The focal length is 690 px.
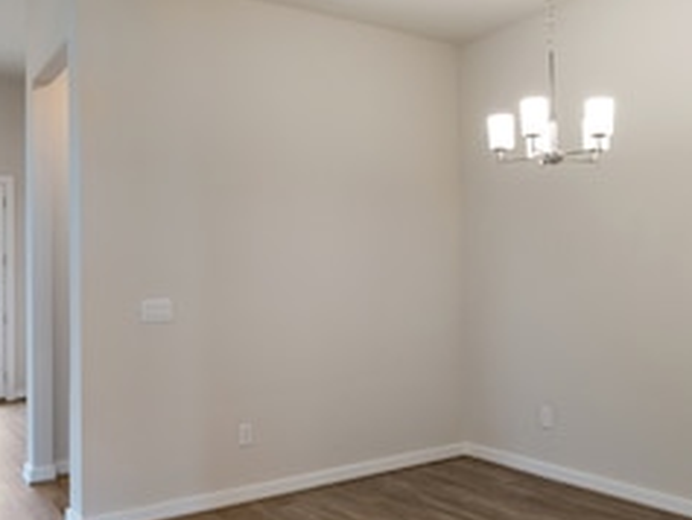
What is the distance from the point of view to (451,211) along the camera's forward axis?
17.3 feet

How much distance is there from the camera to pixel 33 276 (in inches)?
191

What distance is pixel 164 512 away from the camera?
153 inches

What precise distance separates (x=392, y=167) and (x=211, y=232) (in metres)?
1.48

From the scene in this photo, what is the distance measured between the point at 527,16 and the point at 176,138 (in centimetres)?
252

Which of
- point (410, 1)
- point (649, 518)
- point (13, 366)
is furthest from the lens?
point (13, 366)

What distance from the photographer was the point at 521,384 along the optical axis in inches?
188

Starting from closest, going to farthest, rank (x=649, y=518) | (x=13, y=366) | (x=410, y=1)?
(x=649, y=518) < (x=410, y=1) < (x=13, y=366)

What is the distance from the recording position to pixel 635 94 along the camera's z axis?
4079mm

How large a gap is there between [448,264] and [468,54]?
1.60 m

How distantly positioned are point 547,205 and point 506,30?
1.33m

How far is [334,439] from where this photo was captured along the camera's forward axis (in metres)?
4.59

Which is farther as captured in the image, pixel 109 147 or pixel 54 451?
pixel 54 451

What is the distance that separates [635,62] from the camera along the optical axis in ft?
13.4

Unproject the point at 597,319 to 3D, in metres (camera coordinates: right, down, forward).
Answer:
(1.59, 0.39, 4.28)

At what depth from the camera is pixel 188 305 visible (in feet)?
13.4

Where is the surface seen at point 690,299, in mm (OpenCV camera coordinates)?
(1933, 232, 3801)

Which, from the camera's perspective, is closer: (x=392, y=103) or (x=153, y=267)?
(x=153, y=267)

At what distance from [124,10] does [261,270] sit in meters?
1.68

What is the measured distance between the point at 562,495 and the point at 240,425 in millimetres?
2052

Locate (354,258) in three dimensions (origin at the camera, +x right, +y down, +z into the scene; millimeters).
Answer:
(70, 6, 4753)

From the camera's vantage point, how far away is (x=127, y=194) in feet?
12.9

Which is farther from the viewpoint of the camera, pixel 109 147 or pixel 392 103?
pixel 392 103
